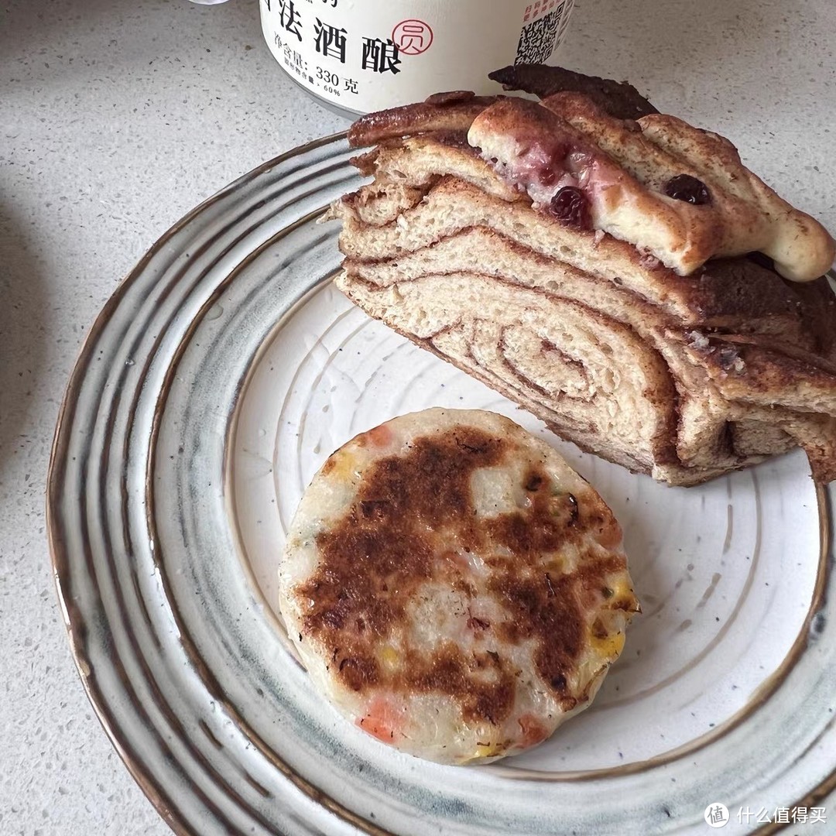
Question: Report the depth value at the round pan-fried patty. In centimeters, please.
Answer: 29.4 cm

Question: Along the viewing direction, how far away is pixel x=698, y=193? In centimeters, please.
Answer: 28.7 cm

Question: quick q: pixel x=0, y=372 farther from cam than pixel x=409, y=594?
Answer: yes

